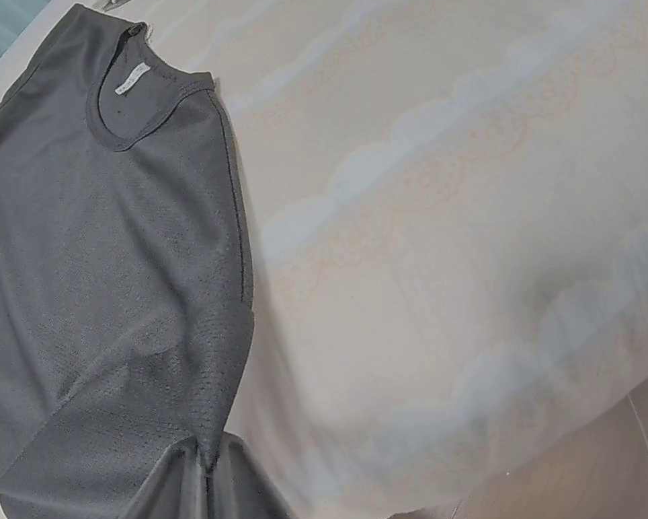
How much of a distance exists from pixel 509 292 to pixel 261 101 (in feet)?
0.427

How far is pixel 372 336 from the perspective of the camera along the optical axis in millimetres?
106

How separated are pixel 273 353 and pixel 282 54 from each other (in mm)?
148

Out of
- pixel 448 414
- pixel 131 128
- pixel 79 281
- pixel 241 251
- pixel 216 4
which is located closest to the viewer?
pixel 448 414

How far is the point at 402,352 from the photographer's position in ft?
0.337

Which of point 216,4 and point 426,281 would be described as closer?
point 426,281

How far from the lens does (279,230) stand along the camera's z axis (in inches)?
4.99

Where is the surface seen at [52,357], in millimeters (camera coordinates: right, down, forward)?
(-131, 51, 134)

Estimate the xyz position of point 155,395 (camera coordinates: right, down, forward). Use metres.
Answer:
(-0.056, 0.048, 0.106)

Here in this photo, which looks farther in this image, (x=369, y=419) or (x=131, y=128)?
(x=131, y=128)

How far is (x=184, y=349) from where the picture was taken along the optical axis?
10.9 centimetres

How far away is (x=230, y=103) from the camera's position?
6.45 inches

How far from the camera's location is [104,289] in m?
0.138

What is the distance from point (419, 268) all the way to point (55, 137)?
28.7 cm

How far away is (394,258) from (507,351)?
42mm

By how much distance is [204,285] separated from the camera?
11.6 cm

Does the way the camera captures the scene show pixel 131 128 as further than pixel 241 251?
Yes

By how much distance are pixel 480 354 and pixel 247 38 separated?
0.198 metres

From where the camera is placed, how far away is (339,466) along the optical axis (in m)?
0.099

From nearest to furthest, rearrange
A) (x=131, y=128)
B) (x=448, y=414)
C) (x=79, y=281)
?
(x=448, y=414) < (x=79, y=281) < (x=131, y=128)

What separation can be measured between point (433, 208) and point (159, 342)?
104mm

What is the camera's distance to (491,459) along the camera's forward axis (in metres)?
0.100

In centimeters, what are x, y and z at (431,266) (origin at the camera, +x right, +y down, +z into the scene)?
(3.2, 0.2, 10.8)
